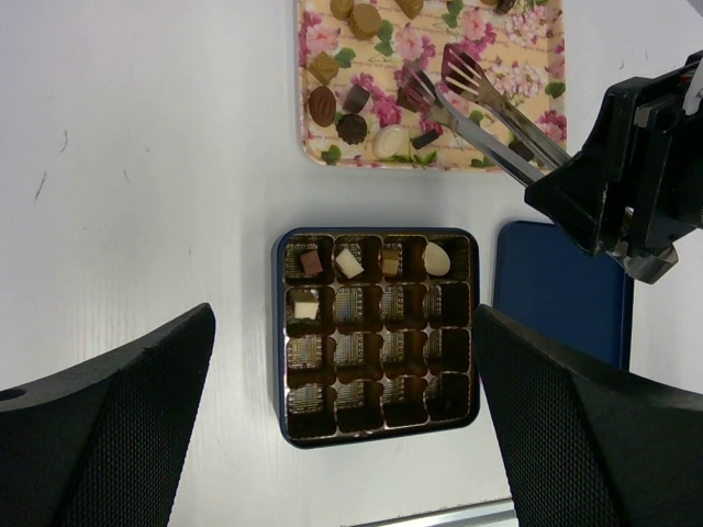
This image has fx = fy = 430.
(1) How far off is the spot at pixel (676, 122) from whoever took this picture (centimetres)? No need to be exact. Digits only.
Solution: 20
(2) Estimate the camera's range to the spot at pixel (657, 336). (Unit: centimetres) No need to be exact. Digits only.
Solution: 53
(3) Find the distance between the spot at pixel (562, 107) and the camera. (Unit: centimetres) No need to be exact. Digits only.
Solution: 47
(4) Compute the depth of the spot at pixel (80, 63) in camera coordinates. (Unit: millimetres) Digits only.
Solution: 351
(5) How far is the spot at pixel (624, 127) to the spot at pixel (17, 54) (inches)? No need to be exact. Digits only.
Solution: 17
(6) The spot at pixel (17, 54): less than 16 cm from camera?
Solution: no
